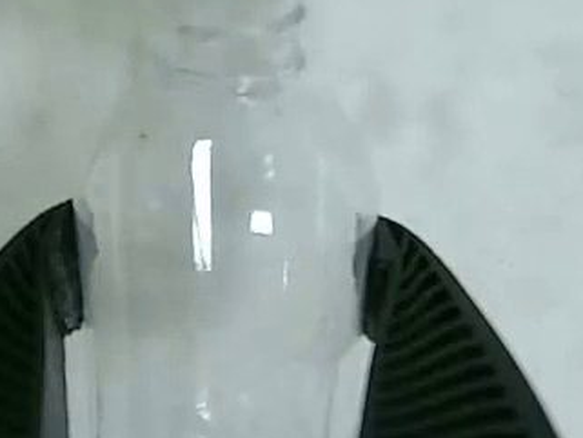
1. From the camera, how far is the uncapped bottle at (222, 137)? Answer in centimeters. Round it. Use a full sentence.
The uncapped bottle at (222, 137) lies at roughly 15 centimeters from the camera.
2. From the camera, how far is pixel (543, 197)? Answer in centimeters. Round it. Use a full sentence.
Pixel (543, 197) lies at roughly 16 centimeters from the camera.
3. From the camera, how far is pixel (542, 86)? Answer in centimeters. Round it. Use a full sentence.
Pixel (542, 86) lies at roughly 15 centimeters from the camera.
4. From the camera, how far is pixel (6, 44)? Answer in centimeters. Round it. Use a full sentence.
Pixel (6, 44) lies at roughly 15 centimeters from the camera.
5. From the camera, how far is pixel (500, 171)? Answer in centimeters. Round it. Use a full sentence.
Pixel (500, 171) lies at roughly 16 centimeters from the camera.
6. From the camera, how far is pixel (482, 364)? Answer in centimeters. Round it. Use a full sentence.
Pixel (482, 364) lies at roughly 10 centimeters from the camera.
